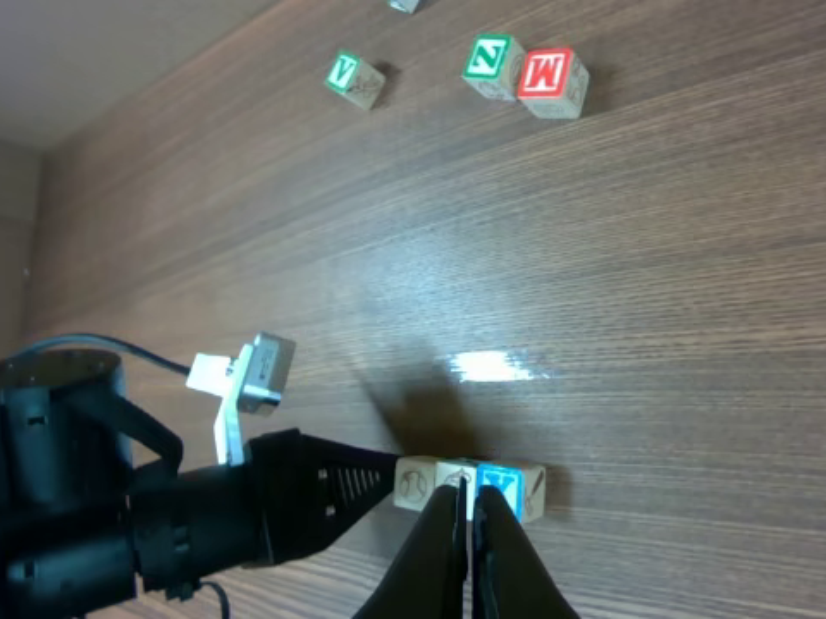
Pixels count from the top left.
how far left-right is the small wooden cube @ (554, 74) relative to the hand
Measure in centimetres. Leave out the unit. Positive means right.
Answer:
5.0
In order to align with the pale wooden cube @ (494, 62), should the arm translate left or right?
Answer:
right
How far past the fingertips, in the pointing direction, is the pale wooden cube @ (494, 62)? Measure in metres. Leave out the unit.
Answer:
0.316
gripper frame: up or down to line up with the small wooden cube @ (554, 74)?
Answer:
up
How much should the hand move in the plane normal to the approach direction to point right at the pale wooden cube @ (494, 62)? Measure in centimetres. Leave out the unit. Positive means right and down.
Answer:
1.5, -6.6
